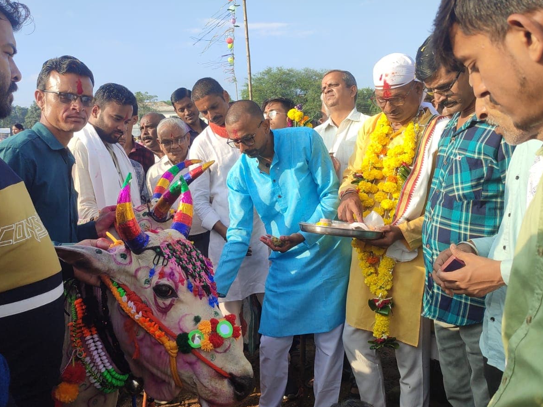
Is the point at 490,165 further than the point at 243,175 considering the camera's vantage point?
No

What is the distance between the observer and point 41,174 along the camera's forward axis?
293 centimetres

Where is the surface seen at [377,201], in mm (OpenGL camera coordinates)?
(884, 16, -4027)

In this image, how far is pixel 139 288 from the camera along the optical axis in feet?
8.53

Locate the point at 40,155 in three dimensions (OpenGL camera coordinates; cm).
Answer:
(-150, 31, -302)

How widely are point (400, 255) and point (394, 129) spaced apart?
1.12 m

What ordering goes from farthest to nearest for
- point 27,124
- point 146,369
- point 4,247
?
point 27,124 > point 146,369 > point 4,247

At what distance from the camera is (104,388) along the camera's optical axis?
8.34 feet

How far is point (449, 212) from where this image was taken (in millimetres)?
3160

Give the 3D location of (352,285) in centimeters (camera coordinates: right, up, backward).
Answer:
(67, -68, -400)

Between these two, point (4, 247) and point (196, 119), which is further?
point (196, 119)

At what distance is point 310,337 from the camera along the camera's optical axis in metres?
6.07

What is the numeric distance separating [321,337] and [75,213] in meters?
2.30

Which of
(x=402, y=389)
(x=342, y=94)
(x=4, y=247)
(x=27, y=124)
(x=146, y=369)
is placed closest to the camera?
(x=4, y=247)

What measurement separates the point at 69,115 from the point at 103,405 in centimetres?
201

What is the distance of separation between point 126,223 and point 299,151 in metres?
2.15

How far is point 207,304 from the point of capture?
8.64ft

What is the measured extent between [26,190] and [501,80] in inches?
74.0

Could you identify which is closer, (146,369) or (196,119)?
(146,369)

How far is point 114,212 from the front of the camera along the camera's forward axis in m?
3.27

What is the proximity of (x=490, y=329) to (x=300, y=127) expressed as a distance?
245 centimetres

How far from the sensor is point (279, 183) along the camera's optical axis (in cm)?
427

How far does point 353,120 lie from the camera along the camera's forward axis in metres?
6.09
